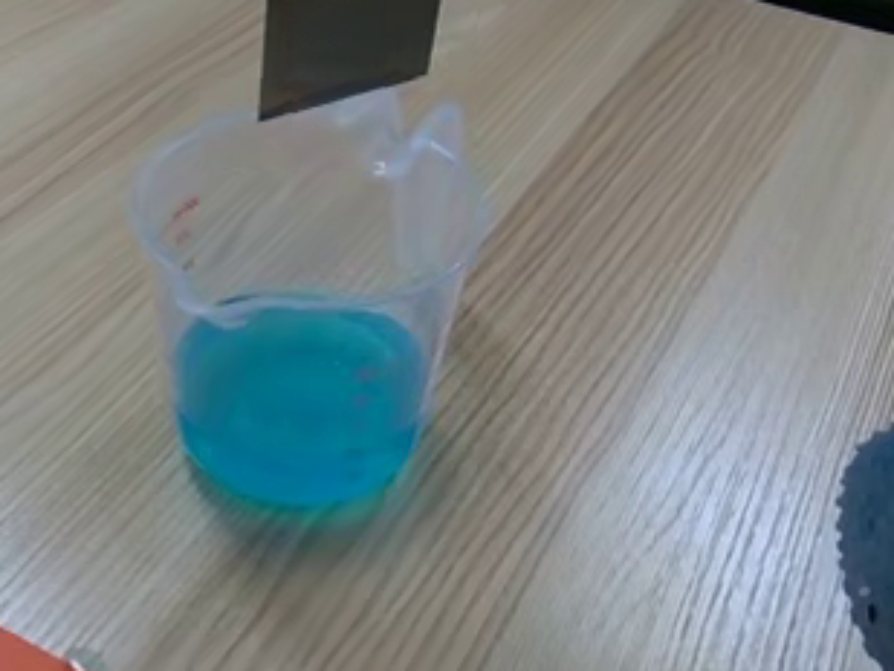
Suppose the blue liquid moved straight down the image without any sideways drift. Would it end up in the left half of the frame?
Yes.
If the blue liquid were pushed to the right in the image, would it end up nearer the photo's centre?
Yes.
If each object's y is its pixel distance from the top edge of the image, which is nearer zero, the blue-liquid cup or the blue liquid?
The blue-liquid cup.
